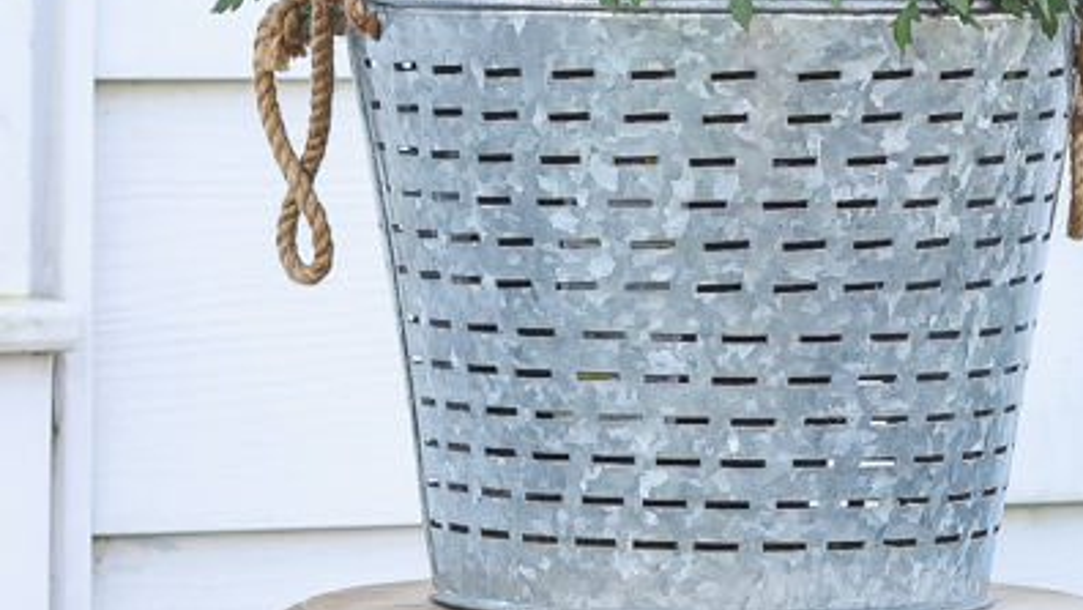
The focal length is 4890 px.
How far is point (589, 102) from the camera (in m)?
1.782
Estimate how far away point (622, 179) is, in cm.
178.9
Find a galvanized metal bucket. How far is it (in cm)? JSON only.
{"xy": [709, 299], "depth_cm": 179.5}
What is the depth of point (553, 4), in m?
1.774
